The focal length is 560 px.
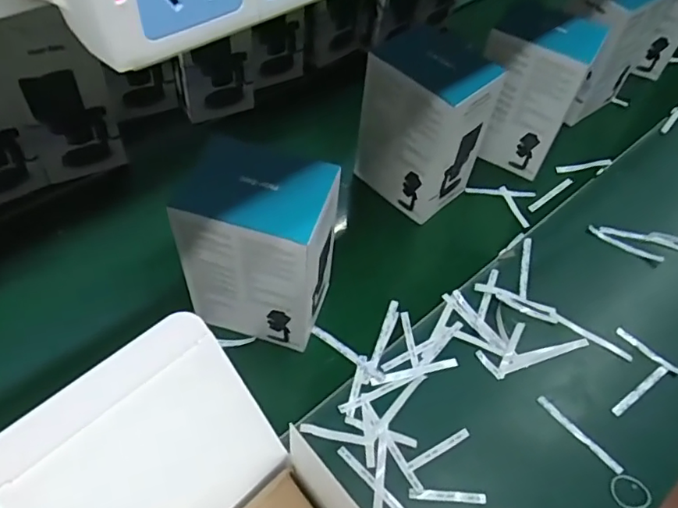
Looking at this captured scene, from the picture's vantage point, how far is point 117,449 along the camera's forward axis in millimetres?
347

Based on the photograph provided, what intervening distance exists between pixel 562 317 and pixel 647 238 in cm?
22.0

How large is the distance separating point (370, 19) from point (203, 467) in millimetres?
893

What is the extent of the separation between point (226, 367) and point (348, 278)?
2.029ft

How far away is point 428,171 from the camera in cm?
78.1

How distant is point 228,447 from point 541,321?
51.6 cm

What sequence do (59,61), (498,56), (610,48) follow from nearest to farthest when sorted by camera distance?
(59,61)
(498,56)
(610,48)

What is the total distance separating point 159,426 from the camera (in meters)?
0.361

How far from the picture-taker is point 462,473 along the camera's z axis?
63.7cm

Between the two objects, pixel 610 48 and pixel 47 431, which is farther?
pixel 610 48

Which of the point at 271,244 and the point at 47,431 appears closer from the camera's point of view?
the point at 47,431

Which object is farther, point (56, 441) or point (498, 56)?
point (498, 56)

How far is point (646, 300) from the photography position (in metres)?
0.778

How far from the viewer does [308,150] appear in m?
1.076

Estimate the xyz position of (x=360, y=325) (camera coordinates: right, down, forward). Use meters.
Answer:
(0.038, 0.128, 1.004)

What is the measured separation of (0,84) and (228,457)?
575mm

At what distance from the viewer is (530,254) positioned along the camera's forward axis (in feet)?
2.701

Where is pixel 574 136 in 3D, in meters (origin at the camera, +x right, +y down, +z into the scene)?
(0.497, -0.247, 1.162)

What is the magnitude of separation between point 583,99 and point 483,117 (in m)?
0.336

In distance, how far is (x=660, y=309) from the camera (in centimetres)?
77.7

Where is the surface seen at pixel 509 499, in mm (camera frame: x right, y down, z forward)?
(193, 278, 626)

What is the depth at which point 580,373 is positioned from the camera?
0.724 metres

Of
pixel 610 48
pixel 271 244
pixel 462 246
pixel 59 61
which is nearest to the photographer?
pixel 271 244
